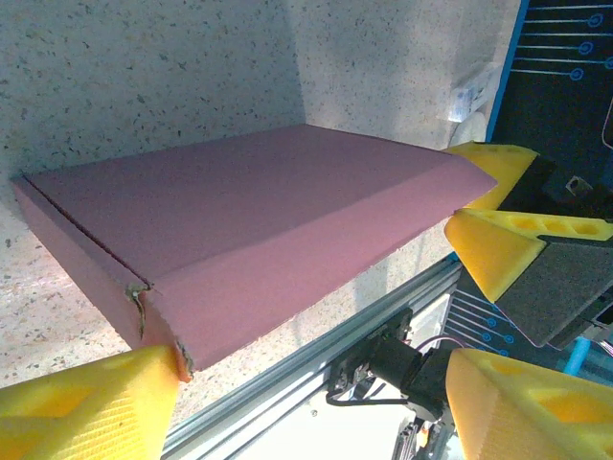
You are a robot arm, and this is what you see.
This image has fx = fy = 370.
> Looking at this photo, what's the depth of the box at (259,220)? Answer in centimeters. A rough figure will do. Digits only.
13
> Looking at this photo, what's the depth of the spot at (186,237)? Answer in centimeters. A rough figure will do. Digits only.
12
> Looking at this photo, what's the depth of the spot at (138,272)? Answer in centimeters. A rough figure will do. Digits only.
10
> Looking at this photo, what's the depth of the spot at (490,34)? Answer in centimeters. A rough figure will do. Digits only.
51
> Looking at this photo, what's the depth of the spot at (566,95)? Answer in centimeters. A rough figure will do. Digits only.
59
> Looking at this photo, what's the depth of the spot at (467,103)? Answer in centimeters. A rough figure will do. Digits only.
48
